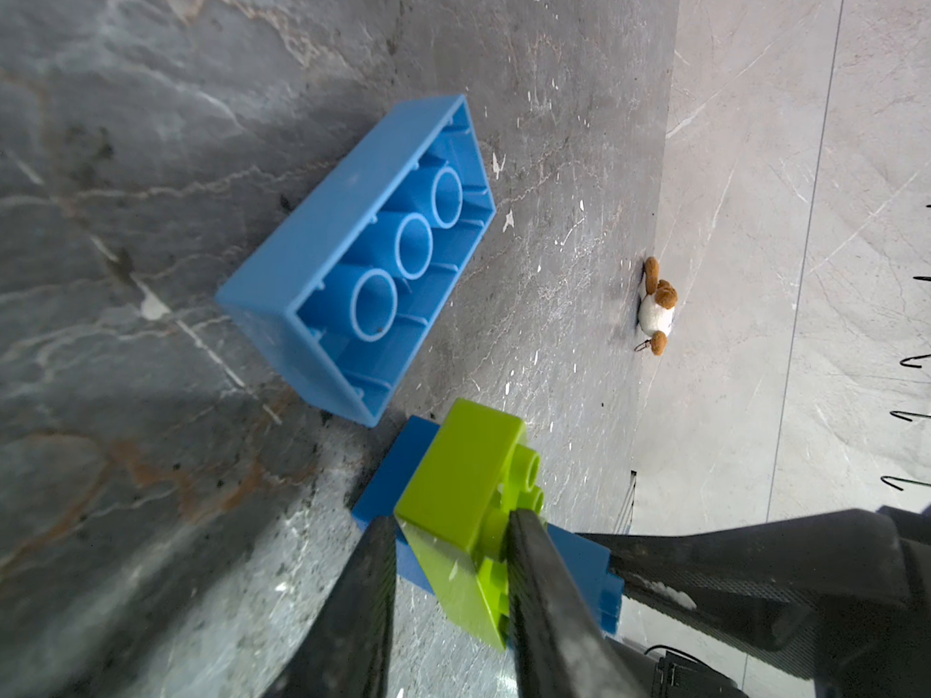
* **gripper lateral delta to the lime-green brick @ (476, 473):** Right 0.5cm
* **end effector to the lime-green brick @ (476, 473) axial:** 0.5cm
* **the chunky blue plastic brick @ (337, 297) distance (gripper tips):** 5.7cm
* **vertical error from the gripper axis to the lime-green brick @ (476, 473), wrist view:** Up 1.4cm
